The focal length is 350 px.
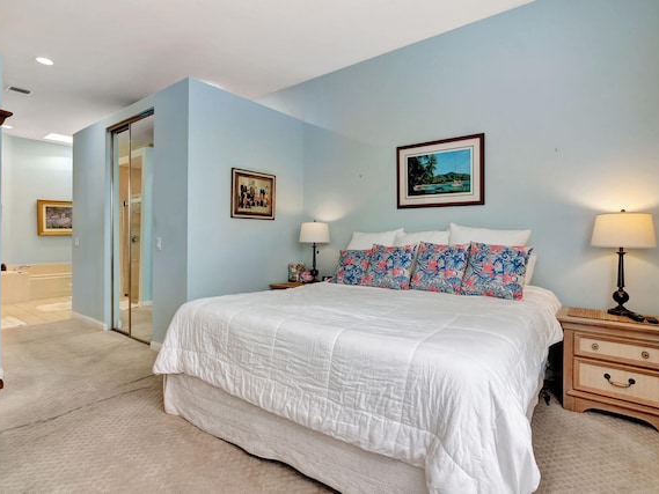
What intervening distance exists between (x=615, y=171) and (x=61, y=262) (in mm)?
8666

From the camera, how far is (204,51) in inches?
138

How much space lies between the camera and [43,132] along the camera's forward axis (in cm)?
624

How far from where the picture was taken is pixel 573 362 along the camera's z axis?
2.19 m

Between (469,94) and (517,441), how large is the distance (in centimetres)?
291

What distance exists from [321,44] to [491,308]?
289cm

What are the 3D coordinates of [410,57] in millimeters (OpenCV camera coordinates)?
(800, -1865, 3460)

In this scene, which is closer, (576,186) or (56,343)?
(576,186)

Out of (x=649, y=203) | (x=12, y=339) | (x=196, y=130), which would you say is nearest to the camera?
(x=649, y=203)

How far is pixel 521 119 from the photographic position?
2.87 meters

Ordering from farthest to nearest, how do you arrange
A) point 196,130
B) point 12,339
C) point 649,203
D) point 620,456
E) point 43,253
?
point 43,253 → point 12,339 → point 196,130 → point 649,203 → point 620,456

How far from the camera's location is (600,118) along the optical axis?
253 cm

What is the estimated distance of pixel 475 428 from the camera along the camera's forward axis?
1087 mm

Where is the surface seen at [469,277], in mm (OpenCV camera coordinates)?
(1003, 215, 2499)

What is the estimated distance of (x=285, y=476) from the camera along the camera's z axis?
5.35 ft

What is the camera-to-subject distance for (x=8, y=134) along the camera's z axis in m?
6.51

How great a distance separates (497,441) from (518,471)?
0.33 feet

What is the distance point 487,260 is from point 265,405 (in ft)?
5.76

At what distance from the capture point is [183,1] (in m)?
2.78

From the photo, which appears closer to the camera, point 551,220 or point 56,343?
point 551,220

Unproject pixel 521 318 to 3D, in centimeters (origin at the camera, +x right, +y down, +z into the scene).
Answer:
(99, 37, 179)

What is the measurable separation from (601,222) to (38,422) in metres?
3.71

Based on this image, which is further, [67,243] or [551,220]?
[67,243]
